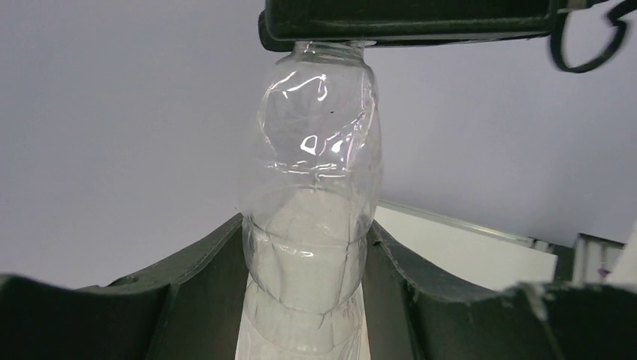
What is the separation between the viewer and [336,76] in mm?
98

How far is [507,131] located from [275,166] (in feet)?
2.443

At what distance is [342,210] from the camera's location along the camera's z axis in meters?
0.105

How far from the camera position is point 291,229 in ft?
0.344

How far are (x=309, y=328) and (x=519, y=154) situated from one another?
757mm

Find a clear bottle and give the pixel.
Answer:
(312,226)

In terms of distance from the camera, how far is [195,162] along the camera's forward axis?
2.440ft

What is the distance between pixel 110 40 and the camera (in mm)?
550

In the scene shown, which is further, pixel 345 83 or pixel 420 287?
pixel 345 83

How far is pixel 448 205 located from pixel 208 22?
74.6 centimetres

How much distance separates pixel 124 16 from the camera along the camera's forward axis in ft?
1.829

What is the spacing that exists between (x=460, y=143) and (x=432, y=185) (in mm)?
151

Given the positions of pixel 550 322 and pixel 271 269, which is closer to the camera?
pixel 550 322

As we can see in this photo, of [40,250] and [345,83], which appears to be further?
[40,250]

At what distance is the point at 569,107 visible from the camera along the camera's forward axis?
61.3 centimetres

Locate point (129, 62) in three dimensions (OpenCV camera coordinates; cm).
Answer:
(-33.9, -22.0, 58.2)

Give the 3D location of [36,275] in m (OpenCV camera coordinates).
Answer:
(-0.474, 0.155, 0.542)

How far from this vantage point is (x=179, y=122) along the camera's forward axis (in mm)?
688
